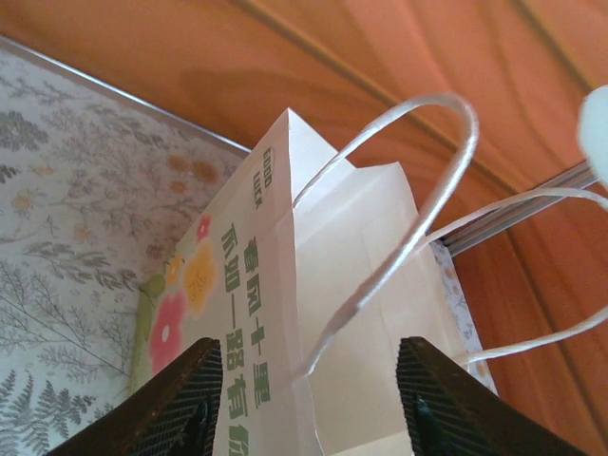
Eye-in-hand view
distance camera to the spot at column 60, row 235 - 14.0 inches
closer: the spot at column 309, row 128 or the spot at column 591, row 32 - The spot at column 309, row 128
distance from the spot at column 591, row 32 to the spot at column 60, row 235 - 28.0 inches
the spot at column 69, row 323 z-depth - 12.8 inches
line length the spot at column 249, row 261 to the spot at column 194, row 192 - 12.3 inches
